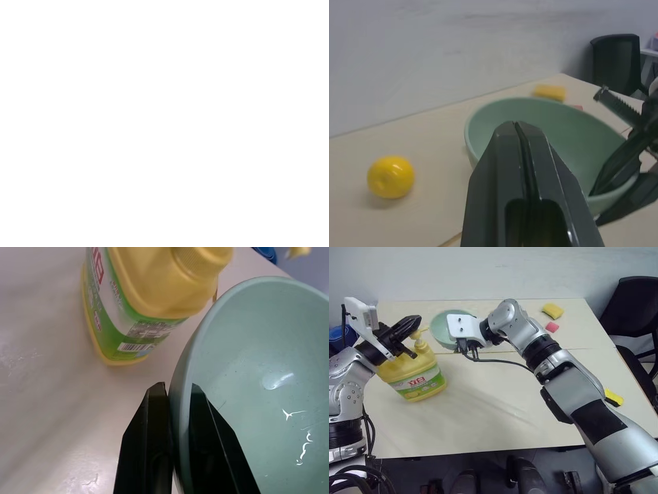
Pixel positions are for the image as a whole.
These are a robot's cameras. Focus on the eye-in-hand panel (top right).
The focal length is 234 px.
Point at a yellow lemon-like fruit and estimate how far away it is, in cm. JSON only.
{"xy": [391, 176], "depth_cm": 33.7}
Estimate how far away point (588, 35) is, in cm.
93.6
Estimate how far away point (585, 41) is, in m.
0.939
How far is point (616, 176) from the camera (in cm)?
15.8
